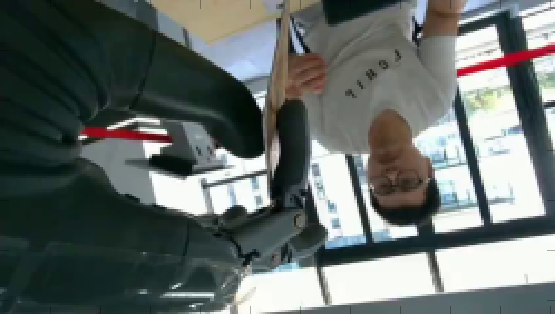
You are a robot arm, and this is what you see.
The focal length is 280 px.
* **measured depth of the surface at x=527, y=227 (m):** 2.83
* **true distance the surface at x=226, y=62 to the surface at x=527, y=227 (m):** 3.46
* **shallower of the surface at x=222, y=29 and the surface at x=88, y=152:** surface at x=222, y=29
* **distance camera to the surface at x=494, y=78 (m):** 2.93
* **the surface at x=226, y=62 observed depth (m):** 2.85
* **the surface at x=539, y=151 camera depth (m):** 2.80
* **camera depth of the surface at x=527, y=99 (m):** 2.82
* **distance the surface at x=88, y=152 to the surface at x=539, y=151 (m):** 4.54
